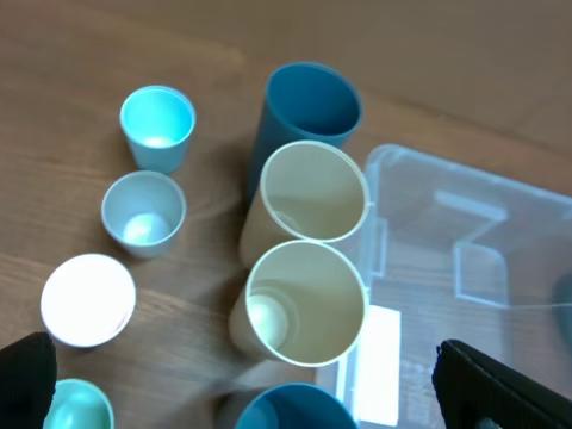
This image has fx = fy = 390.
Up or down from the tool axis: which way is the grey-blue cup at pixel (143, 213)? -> down
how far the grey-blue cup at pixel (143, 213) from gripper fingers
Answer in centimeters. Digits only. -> 36.6
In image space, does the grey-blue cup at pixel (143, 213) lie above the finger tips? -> yes
